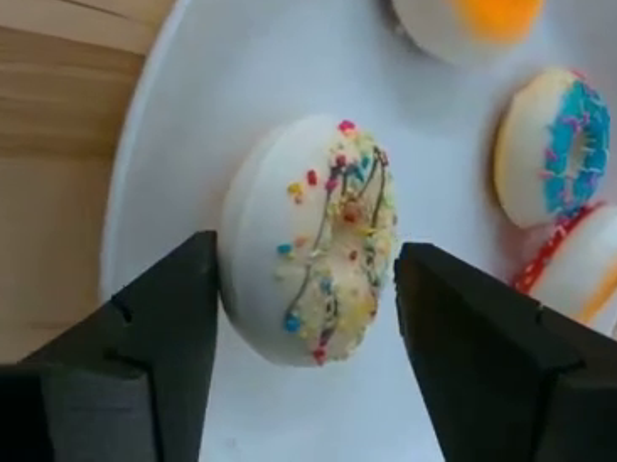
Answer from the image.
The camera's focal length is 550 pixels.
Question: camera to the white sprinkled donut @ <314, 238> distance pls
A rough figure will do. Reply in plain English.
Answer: In this image, the depth of the white sprinkled donut @ <314, 238> is roughly 9 centimetres.

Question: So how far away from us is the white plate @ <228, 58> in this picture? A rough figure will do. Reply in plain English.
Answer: In this image, the depth of the white plate @ <228, 58> is roughly 10 centimetres.

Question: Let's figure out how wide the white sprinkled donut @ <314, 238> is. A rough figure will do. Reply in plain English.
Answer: Measured across, the white sprinkled donut @ <314, 238> comes to 3 centimetres.

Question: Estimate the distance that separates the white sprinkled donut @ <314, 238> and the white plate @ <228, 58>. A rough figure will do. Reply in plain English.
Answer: Between the white sprinkled donut @ <314, 238> and the white plate @ <228, 58>, the distance is 4 centimetres.

